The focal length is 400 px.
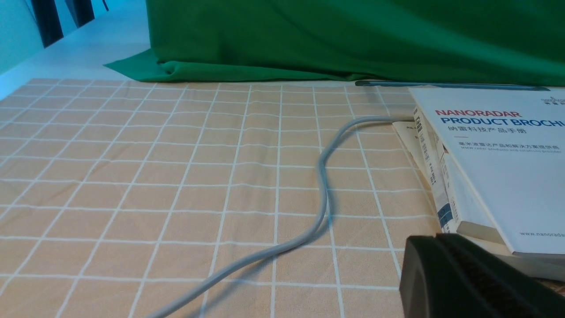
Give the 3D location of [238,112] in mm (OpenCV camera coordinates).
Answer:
(-57, -63, 490)

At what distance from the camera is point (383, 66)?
1.871 feet

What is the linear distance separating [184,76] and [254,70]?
0.10 meters

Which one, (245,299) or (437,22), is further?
(437,22)

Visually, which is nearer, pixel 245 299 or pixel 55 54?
pixel 245 299

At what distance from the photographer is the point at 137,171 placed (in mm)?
378

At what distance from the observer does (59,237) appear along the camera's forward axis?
30.4 centimetres

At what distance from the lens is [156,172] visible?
0.38 m

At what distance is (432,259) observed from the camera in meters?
0.10

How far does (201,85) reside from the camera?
1.813 ft

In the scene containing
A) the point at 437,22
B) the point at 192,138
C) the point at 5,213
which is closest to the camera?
the point at 5,213

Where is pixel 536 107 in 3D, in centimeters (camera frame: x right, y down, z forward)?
(27.4, -6.2, 43.4)

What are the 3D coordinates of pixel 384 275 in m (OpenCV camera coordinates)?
(0.071, 0.078, 0.281)

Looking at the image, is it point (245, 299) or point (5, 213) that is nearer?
point (245, 299)

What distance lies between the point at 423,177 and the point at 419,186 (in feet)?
0.05

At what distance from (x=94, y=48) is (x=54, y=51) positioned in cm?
6.1

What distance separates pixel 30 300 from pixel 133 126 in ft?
0.77

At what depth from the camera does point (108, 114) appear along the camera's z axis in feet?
1.55

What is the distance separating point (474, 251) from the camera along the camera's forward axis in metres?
0.10

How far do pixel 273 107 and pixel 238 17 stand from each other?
0.421ft

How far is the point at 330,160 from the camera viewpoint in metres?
0.40

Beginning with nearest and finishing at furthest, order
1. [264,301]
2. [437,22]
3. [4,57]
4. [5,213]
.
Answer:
[264,301]
[5,213]
[437,22]
[4,57]

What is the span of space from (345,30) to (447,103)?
18.3cm
